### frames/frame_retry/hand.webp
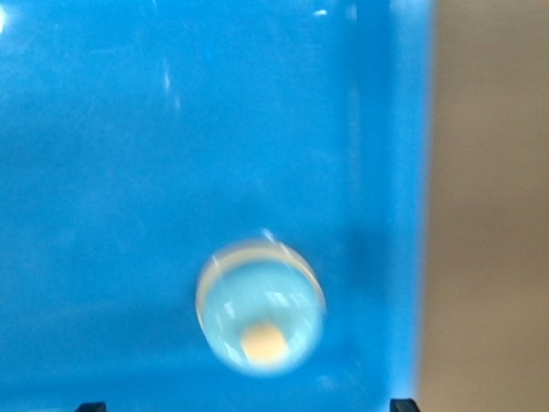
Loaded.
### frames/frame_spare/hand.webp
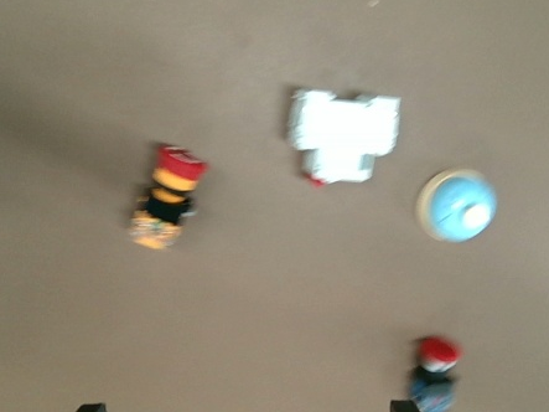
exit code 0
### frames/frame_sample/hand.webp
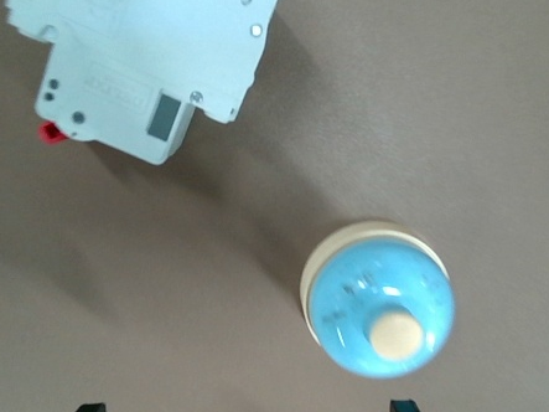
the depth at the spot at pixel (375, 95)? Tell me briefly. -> It's roughly 19.3 cm from the lens.
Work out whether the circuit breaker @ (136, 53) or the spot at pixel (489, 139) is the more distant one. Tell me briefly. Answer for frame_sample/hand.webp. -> Farther: the spot at pixel (489, 139)
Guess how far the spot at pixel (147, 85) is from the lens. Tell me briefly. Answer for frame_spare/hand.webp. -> Looks like 37.2 cm.
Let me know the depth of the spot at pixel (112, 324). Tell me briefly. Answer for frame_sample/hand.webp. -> That's 21.4 cm.
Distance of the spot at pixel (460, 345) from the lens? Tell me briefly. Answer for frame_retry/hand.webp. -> 28.3 cm or so.
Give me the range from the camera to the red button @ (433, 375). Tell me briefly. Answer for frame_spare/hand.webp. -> Maybe 47.4 cm.
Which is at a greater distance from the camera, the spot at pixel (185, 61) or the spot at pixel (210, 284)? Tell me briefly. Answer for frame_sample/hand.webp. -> The spot at pixel (210, 284), it's more distant.
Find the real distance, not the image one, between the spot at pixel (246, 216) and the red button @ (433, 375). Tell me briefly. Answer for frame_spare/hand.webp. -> About 25.3 cm.
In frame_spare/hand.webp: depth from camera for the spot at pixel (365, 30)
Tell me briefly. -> The spot at pixel (365, 30) sits about 39.0 cm away.
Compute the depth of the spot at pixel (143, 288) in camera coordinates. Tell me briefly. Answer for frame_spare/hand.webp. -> I'd say 41.6 cm.
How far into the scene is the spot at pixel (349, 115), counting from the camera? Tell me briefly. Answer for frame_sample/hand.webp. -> Around 19.5 cm.
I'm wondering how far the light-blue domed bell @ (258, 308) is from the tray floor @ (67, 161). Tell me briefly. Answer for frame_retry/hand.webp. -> I'd say 11.2 cm.
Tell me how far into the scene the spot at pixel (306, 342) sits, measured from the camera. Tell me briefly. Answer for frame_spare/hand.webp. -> I'd estimate 46.2 cm.
